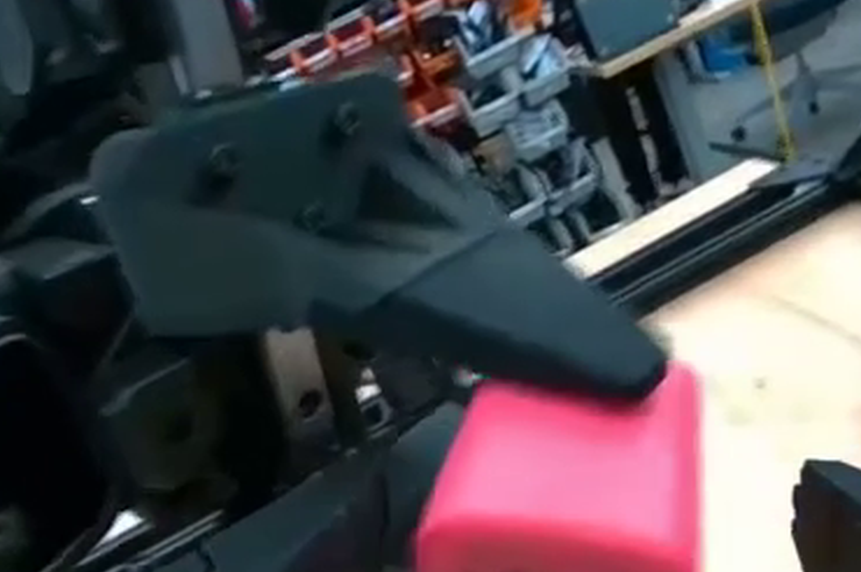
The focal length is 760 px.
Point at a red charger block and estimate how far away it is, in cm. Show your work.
Location: (559, 535)
Edges: (417, 538), (699, 538)
Size in pixels = 699 − 417 = 282 px
Real size ≈ 2.9 cm
Depth = focal length × real size ÷ size in pixels = 760 × 2.9 ÷ 282 = 7.8 cm
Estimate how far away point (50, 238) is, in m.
0.132
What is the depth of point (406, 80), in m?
2.040
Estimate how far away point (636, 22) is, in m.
2.058
